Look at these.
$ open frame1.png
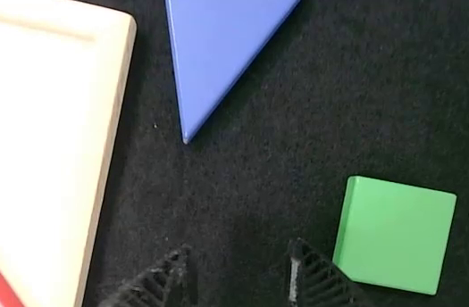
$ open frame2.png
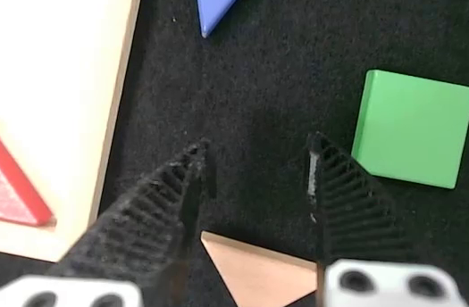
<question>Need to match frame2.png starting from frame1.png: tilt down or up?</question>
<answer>down</answer>
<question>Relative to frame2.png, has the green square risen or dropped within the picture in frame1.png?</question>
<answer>dropped</answer>
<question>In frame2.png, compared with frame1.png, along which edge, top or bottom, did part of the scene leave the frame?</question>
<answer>top</answer>
